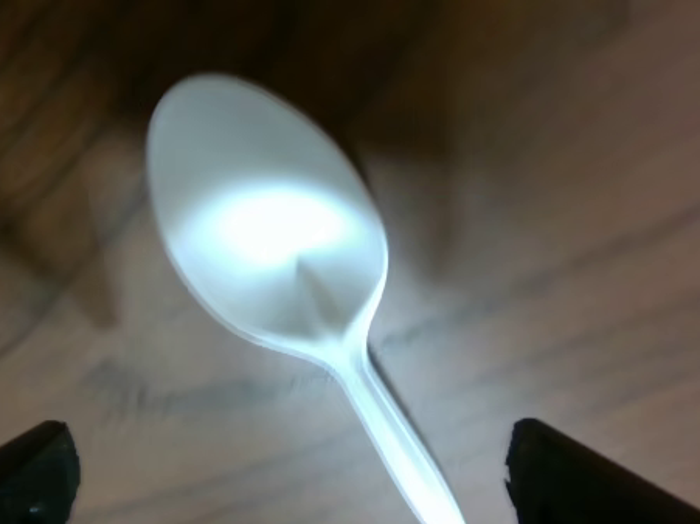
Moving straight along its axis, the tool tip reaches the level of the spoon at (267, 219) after 0.7 in.
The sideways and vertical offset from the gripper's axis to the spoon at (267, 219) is 0.1 in left and 1.6 in up.
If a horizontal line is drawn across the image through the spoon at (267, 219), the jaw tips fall below it.
